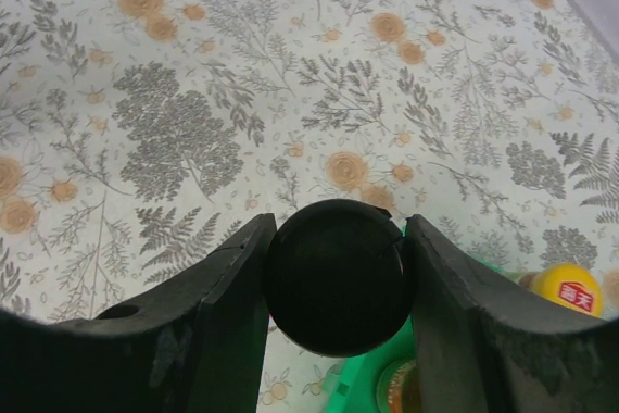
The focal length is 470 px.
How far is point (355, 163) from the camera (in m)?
0.455
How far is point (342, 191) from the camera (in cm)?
44.2
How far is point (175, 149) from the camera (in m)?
0.431
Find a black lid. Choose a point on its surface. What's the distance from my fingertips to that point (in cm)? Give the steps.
Where the fingertips would meet: pixel (339, 221), depth ≈ 14.9 cm
Black lid: pixel (339, 280), depth ≈ 12.1 cm
Forward = object depth − fingertip depth = 12.1 − 14.9 = -2.8 cm
Right of the fingertips ≈ 0.0 cm
Down from the fingertips ≈ 1.2 cm
Total distance = √(forward² + right² + down²) = √((-2.8)² + 0.0² + 1.2²) = 3.0 cm
